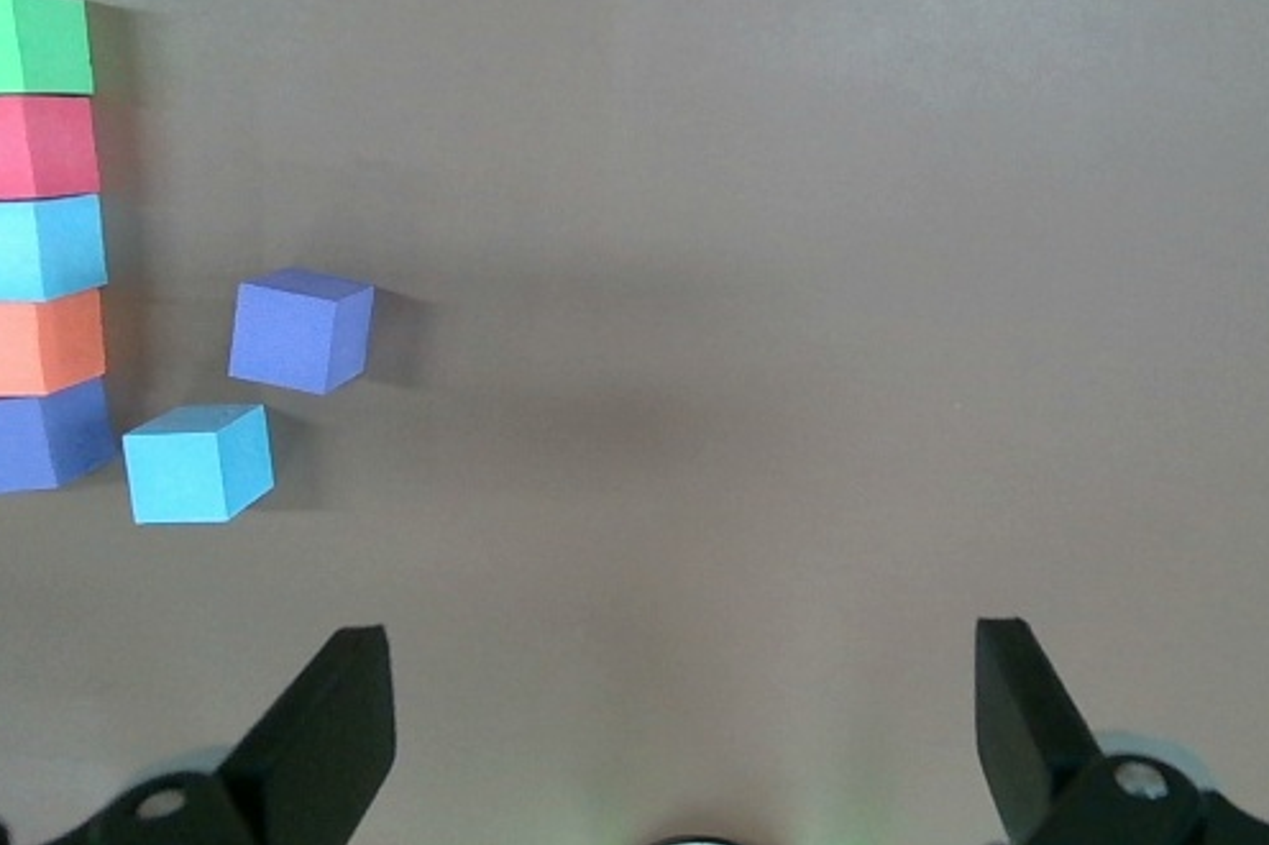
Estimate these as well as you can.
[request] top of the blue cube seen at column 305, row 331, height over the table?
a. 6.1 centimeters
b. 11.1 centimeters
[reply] a. 6.1 centimeters
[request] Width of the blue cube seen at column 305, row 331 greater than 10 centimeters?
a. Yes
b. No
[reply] b. No
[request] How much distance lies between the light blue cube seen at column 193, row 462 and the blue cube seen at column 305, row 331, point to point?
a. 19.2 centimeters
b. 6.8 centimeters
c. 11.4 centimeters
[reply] c. 11.4 centimeters
